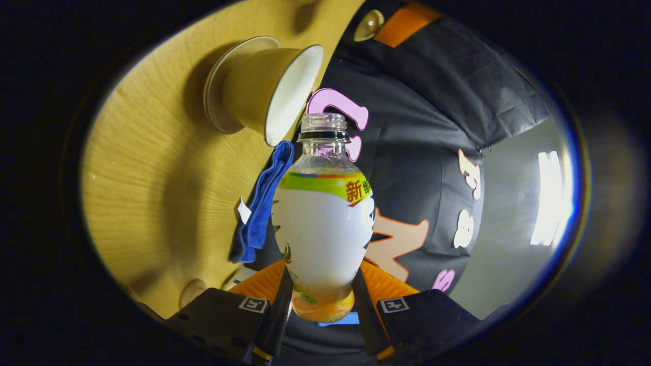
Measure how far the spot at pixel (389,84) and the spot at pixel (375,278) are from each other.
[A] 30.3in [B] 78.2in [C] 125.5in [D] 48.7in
[A]

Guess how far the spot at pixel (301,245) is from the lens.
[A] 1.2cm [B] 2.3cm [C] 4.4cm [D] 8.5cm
[D]

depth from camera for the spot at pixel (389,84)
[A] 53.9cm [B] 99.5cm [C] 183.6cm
[A]

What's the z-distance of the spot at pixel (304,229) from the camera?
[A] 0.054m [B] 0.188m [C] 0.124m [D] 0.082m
[D]

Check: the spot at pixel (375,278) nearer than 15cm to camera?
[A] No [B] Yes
[B]

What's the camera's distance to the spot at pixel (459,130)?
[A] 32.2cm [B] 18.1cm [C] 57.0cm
[C]

